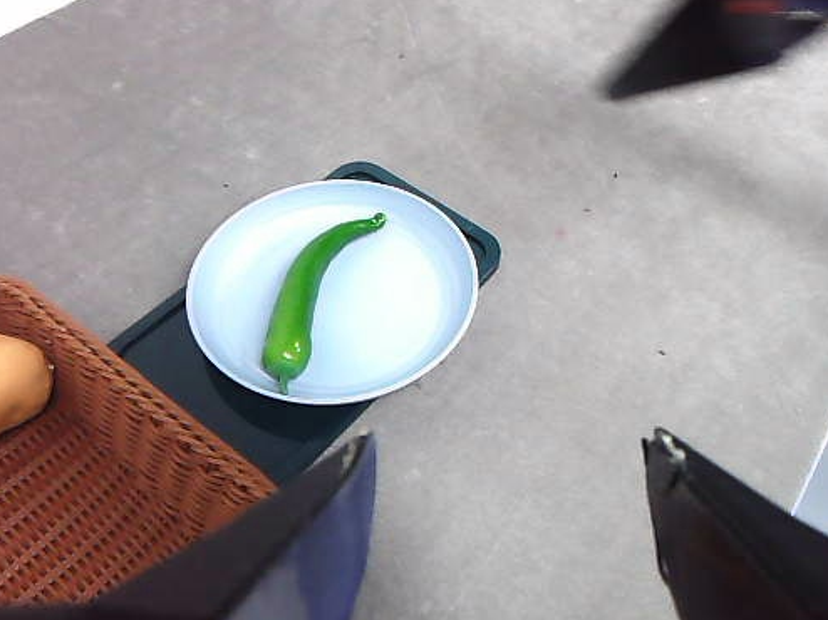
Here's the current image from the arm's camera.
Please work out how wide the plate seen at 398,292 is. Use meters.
0.199m
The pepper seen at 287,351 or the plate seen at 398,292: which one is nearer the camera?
The pepper
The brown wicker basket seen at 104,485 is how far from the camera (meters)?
0.453m
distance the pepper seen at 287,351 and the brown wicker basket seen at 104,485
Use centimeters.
12.9cm
